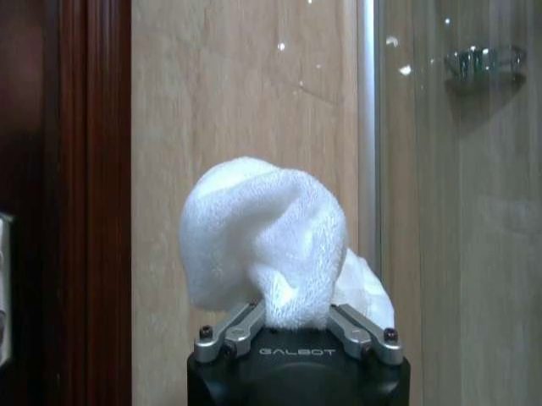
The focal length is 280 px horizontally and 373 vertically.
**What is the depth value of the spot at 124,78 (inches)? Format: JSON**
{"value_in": 12.4}

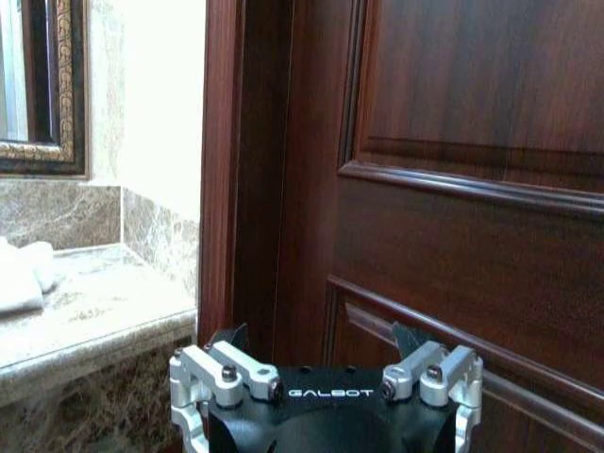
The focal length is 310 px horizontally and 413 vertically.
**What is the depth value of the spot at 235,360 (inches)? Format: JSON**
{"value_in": 5.3}

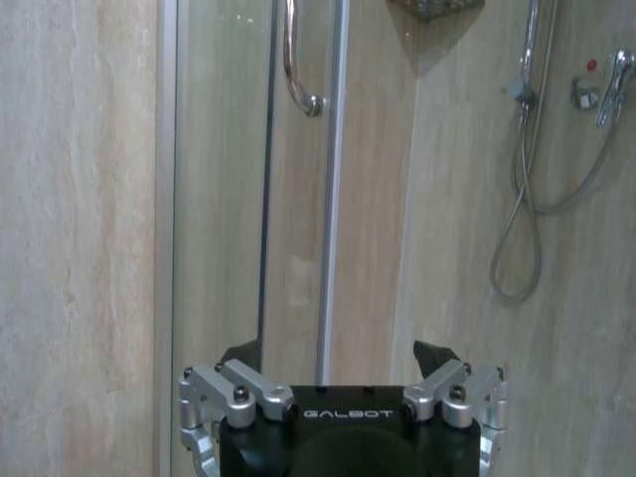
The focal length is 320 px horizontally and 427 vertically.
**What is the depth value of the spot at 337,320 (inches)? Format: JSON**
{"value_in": 40.5}

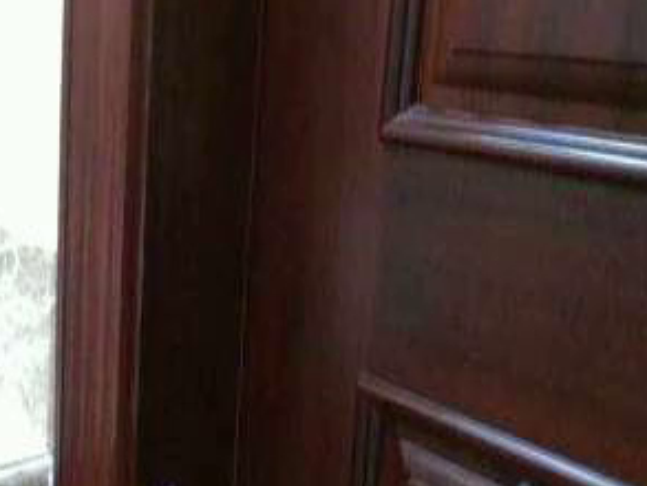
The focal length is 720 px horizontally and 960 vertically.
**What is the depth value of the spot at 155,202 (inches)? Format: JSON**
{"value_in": 19.3}

